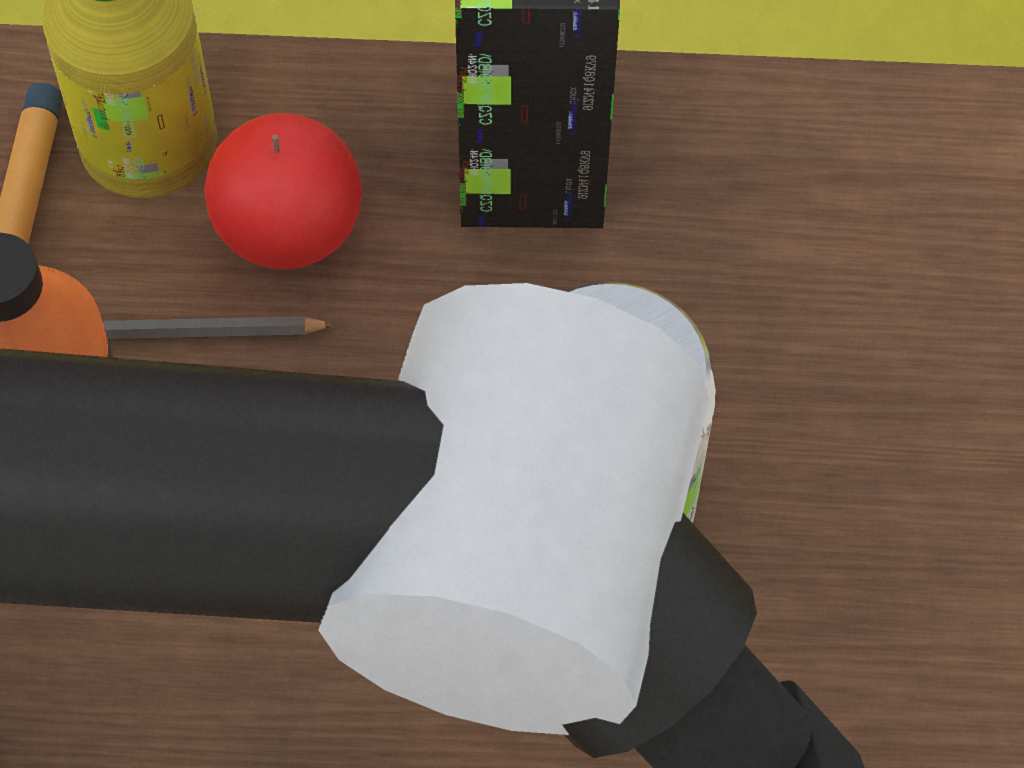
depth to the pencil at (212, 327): 96 cm
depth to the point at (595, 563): 63 cm
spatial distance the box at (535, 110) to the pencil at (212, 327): 17 cm
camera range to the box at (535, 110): 92 cm
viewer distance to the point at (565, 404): 64 cm
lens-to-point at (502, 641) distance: 63 cm
